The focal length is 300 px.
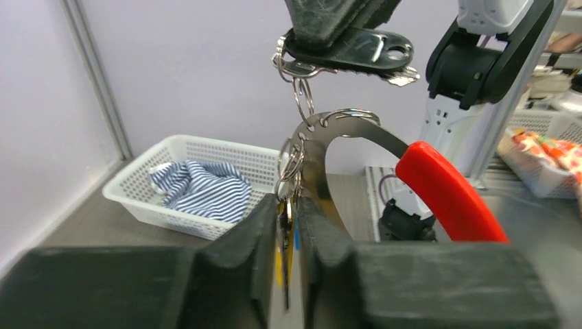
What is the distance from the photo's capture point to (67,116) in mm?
709

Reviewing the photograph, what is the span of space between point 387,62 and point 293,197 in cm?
7.0

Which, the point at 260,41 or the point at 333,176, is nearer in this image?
the point at 260,41

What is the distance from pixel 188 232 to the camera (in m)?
0.624

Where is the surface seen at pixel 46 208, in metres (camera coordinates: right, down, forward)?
(-0.558, 0.097, 0.670)

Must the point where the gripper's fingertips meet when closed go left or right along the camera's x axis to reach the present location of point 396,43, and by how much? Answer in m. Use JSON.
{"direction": "right", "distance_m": 0.040}

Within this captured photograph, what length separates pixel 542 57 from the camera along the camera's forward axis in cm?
71.8

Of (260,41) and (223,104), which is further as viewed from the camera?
(223,104)

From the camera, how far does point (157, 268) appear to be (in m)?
0.033

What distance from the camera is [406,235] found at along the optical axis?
49.6 cm

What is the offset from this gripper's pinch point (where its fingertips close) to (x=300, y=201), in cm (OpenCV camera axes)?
(0.7, -0.2, -1.9)

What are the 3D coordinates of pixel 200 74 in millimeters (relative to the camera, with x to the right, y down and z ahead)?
(-231, -235, 752)

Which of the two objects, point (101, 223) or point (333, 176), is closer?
point (101, 223)

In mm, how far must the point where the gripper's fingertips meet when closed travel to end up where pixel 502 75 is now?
357

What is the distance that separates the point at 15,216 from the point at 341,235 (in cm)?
77.6

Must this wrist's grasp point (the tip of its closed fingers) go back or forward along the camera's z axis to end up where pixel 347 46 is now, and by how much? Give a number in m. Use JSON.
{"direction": "back", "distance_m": 0.042}

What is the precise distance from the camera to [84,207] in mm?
708

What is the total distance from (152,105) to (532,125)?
1.161 metres

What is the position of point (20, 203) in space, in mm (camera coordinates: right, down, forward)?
(-563, 78, 610)

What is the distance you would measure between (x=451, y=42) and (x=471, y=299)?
0.454 m

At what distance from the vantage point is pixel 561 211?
2.328 feet

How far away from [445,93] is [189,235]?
1.814 ft

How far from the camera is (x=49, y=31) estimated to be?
2.115 feet

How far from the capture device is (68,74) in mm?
703

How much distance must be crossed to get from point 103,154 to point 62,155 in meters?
0.137
